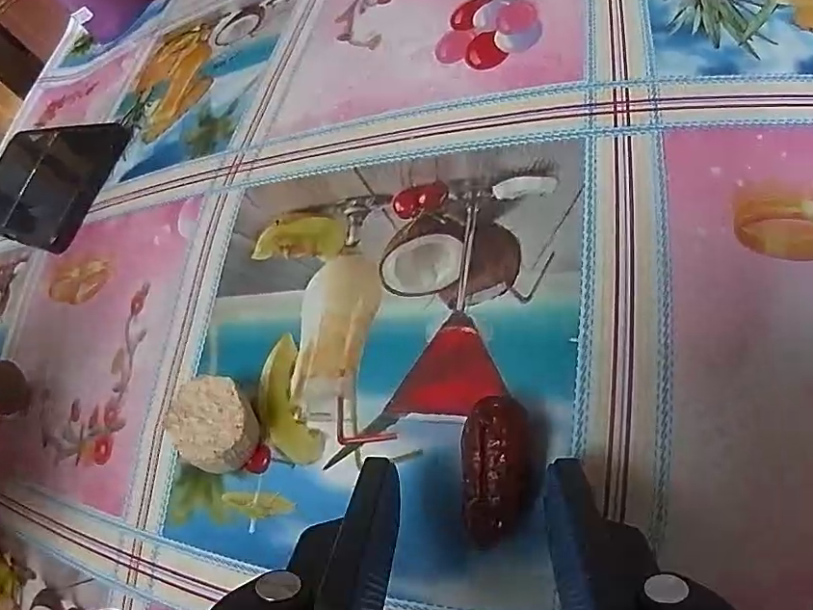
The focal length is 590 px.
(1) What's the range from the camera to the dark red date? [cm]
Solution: 12.9
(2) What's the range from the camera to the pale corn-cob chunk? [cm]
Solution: 15.3
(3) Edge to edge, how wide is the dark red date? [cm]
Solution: 1.6
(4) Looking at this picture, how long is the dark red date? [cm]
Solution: 3.4
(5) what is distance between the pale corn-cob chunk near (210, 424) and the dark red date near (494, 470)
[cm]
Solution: 8.1
